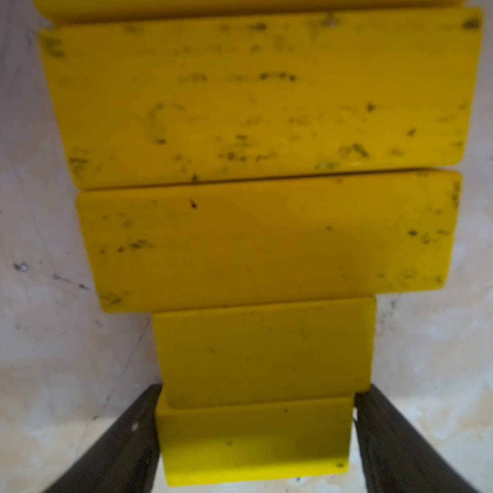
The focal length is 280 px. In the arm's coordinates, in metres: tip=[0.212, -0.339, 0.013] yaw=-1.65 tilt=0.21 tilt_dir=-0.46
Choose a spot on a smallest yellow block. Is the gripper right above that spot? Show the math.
Smallest yellow block: pixel (255, 440)
Going straight down, the gripper lands at: (259, 401)
Error right in the image ≈ -0.002 m
Error up in the image ≈ -0.002 m
Image right, in the arm's axes = (cos(yaw), sin(yaw)) = (cos(-1.65), sin(-1.65)) = (-0.079, -0.997)
Image up, in the arm's axes = (-sin(yaw), cos(yaw)) = (0.997, -0.079)
Move = error right * image right + error up * image up = -0.002 * (-0.079, -0.997) + (-0.002) * (0.997, -0.079) = (-0.002, 0.002) m
New position = tip + move = (0.212, -0.339) + (-0.002, 0.002) = (0.210, -0.337) m
Distance to move = sqrt((-0.002)^2 + 0.002^2) = 0.003 m
Lined up (within 0.02 m)? 0.003 < 0.02, so yes
